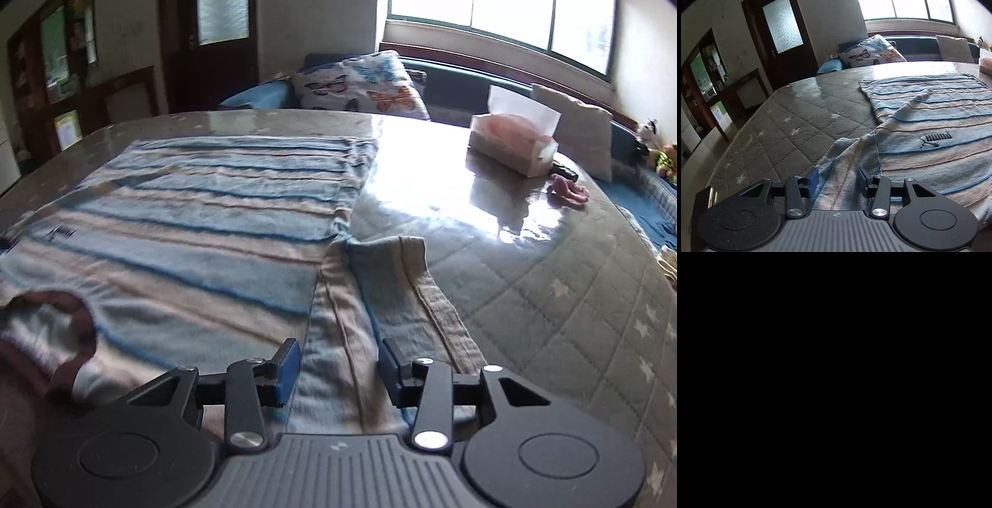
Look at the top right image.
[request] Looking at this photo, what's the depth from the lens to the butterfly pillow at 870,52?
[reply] 132.4 cm
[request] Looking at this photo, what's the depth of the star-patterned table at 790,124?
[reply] 32.4 cm
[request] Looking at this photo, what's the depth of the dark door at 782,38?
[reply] 186.7 cm
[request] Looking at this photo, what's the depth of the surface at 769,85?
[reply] 207.0 cm
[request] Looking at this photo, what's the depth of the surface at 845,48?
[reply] 166.1 cm
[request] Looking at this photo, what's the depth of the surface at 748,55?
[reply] 172.4 cm
